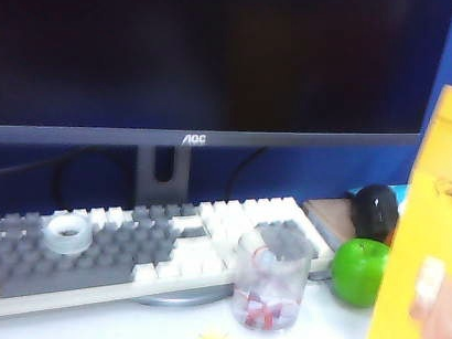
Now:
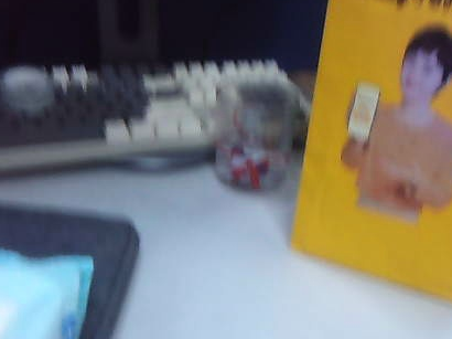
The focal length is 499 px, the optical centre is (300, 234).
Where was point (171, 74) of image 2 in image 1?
[198, 215]
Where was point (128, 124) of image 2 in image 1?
[155, 265]
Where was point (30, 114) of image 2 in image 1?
[68, 257]
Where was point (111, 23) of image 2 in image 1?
[148, 170]
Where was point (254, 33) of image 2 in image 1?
[274, 171]
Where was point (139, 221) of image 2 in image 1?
out of view
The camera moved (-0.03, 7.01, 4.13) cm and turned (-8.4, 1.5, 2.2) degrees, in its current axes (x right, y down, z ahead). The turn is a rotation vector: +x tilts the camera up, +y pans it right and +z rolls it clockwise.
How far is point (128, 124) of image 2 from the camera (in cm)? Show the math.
Same point in image 1: (155, 265)
Lens distortion: small
With the camera's turn undone = (155, 265) rotated by (8.4, -1.5, -2.2) degrees = (140, 198)
Parallax in y = 198 - 124 = 74 px
Pixels from centre = 198 - 234 = -36 px
Depth = (focal length * move down - pixels from centre * move ahead) / parallax = (499 * 7.01 - (-36) * 4.13) / 74 = (3497.99 - (-148.68)) / 74 = 3646.67 / 74 = 49.3 cm
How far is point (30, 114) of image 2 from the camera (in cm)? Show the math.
Same point in image 1: (68, 257)
Lens distortion: small
With the camera's turn undone = (68, 257) rotated by (8.4, -1.5, -2.2) degrees = (51, 193)
Parallax in y = 193 - 114 = 79 px
Pixels from centre = 193 - 234 = -41 px
Depth = (focal length * move down - pixels from centre * move ahead) / parallax = (499 * 7.01 - (-41) * 4.13) / 79 = (3497.99 - (-169.33)) / 79 = 3667.32 / 79 = 46.4 cm
